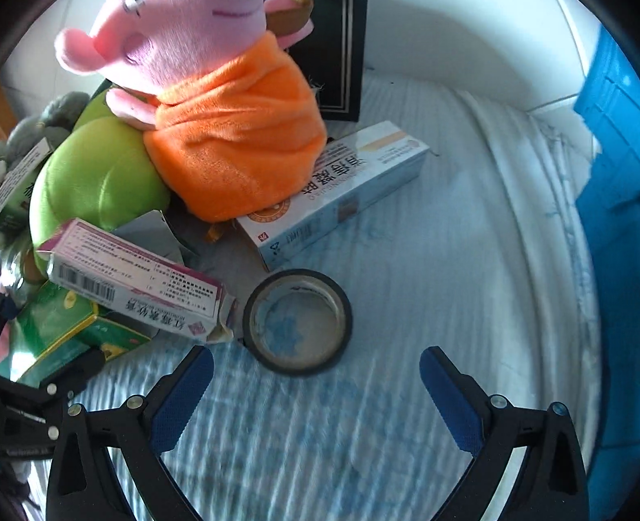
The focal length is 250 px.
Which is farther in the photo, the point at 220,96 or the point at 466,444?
the point at 220,96

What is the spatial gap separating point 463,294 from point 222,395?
152mm

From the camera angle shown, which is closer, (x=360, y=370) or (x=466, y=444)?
(x=466, y=444)

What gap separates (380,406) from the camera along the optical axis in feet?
0.362

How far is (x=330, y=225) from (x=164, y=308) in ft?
0.342

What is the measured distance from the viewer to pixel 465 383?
0.072 m

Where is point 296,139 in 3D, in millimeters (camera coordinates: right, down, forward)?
(-13, -65, 125)

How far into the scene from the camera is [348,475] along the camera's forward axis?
9.3cm

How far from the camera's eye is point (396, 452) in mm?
98

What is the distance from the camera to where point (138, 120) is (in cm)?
9.1

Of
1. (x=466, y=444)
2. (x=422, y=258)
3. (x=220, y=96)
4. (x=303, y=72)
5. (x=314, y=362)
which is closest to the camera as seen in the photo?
(x=466, y=444)

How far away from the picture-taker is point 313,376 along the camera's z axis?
0.119 meters

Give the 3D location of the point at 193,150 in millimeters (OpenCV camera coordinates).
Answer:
(-61, -55, 103)

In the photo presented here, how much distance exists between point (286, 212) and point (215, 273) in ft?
0.196

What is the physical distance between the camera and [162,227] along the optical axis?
11.5 centimetres

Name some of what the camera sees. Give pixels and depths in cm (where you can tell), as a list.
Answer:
- black tape roll [296,322]: 13.3 cm
- pink-white box [137,281]
- blue bin [614,199]
- pale blue carton [342,191]: 13.9 cm
- blue-white cloth [402,281]: 14.2 cm

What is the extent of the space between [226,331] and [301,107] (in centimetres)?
12.4

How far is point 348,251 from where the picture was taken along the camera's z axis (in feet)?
0.497
